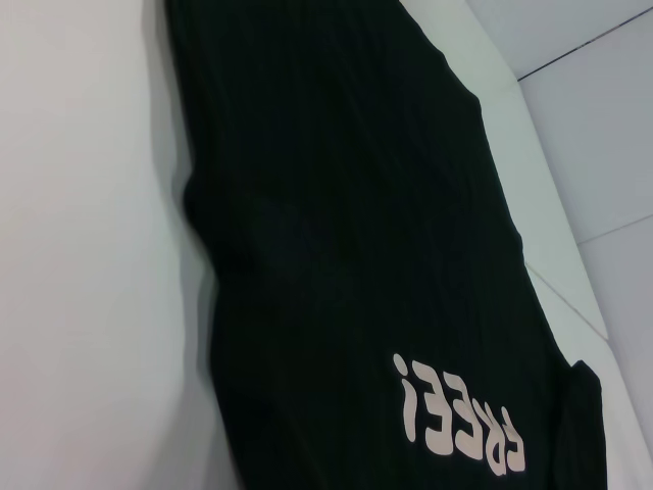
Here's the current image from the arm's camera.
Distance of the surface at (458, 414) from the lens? Somewhere near 39.0 cm.
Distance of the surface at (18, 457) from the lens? Somewhere near 16.3 cm.
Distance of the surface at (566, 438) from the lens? Somewhere near 54.3 cm.
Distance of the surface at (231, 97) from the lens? Somewhere near 31.0 cm.
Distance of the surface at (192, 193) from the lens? Somewhere near 25.8 cm.
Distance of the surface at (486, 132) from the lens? Somewhere near 80.5 cm.
